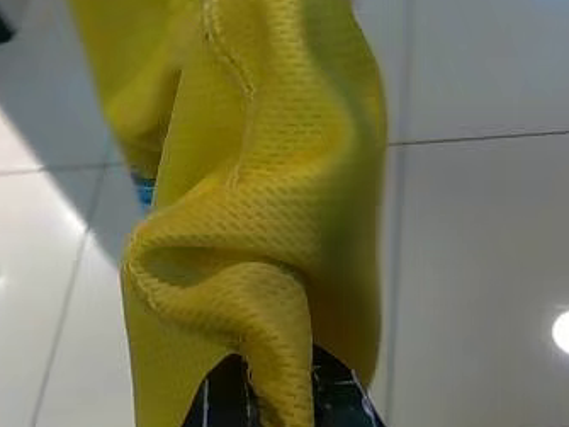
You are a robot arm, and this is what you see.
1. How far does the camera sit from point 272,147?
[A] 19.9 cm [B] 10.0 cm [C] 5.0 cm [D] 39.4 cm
[B]
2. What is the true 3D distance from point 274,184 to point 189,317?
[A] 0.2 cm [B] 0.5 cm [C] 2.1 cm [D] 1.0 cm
[C]
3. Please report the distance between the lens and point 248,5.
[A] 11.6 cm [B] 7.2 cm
[A]
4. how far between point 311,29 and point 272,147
2.1 cm
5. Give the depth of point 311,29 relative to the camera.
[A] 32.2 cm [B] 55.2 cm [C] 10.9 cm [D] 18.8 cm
[C]
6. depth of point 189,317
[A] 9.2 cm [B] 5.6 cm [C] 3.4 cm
[A]
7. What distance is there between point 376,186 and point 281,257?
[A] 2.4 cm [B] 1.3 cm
[A]
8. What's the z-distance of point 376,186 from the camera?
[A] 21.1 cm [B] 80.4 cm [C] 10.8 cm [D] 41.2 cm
[C]
